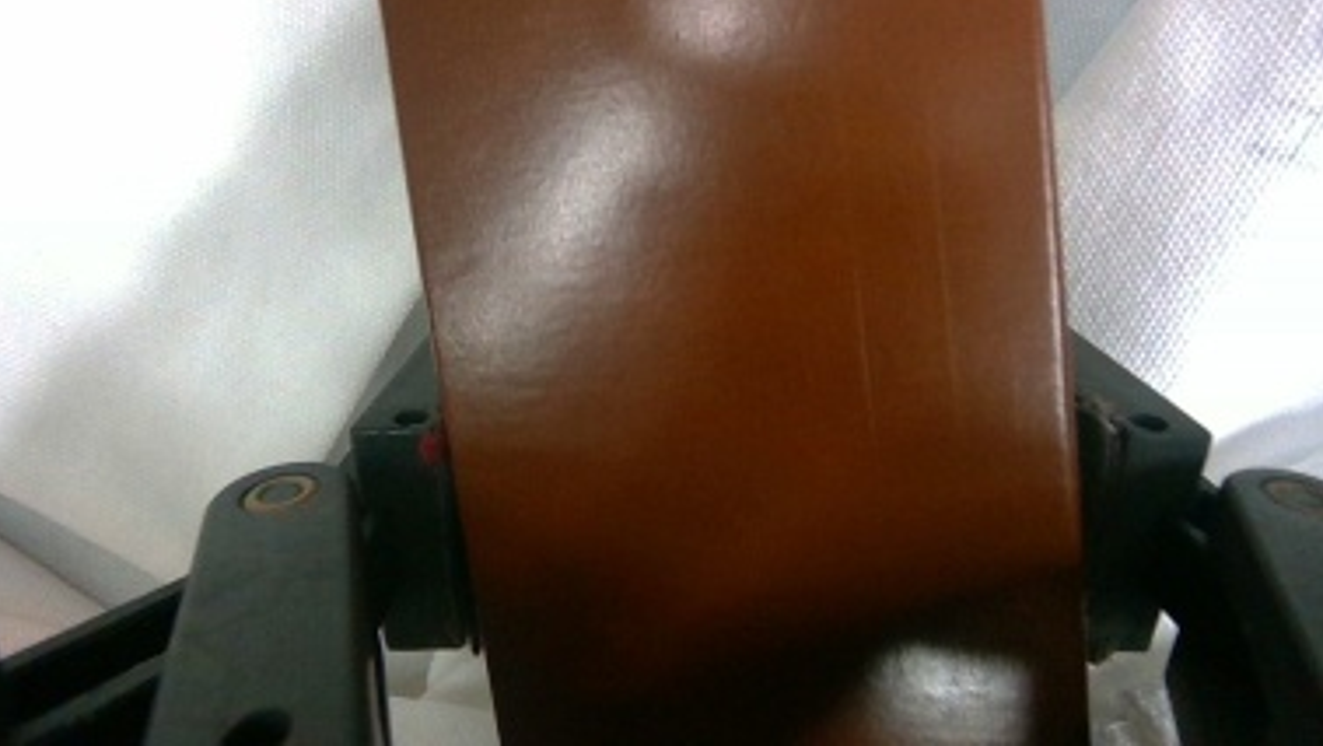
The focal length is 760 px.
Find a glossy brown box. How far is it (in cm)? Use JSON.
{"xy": [726, 309], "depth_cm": 6.7}
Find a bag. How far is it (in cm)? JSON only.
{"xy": [159, 204], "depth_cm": 11.8}
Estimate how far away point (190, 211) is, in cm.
11.9
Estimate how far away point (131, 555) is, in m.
0.130
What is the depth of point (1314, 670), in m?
0.051
